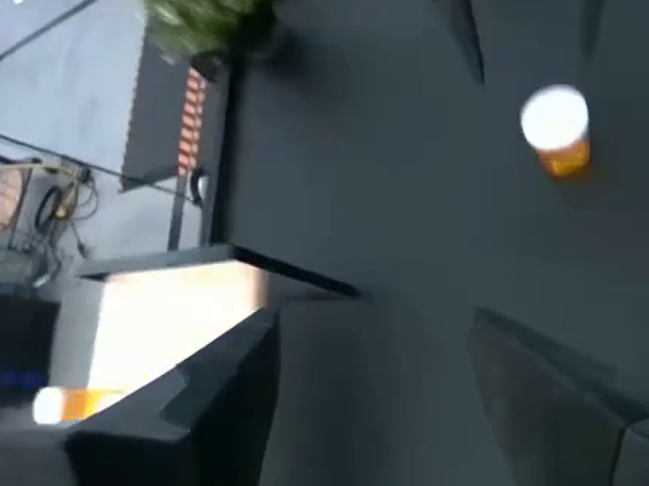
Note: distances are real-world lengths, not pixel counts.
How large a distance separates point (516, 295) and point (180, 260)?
274mm

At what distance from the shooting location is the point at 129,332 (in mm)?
425

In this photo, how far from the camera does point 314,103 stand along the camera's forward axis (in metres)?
0.58

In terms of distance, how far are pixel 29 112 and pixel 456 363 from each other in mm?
3402

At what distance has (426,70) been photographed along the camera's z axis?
19.62 inches

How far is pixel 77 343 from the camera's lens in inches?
84.13

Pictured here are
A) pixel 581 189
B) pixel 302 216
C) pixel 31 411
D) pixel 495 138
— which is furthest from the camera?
pixel 31 411

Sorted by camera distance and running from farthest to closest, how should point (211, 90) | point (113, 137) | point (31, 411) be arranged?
point (113, 137) → point (31, 411) → point (211, 90)

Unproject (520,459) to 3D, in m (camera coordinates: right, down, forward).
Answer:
(0.036, 0.039, 0.084)

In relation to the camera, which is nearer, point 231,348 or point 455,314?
point 231,348

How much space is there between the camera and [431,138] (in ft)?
1.55

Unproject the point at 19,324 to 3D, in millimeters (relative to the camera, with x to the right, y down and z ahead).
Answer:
(-1372, 366, 2121)

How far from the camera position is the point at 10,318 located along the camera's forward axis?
209.2 cm

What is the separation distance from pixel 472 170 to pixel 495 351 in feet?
1.23

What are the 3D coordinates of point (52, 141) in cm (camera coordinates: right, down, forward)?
(-157.8, -59.1, 274.5)

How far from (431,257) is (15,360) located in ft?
7.41

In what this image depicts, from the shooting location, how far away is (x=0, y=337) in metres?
2.05

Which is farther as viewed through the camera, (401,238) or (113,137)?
(113,137)

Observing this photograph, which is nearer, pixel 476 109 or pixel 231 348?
pixel 231 348

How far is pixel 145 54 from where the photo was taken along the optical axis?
2404mm

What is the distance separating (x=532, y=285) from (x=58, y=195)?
2.65 metres

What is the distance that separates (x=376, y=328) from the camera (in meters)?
0.45

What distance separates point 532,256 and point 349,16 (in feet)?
1.24
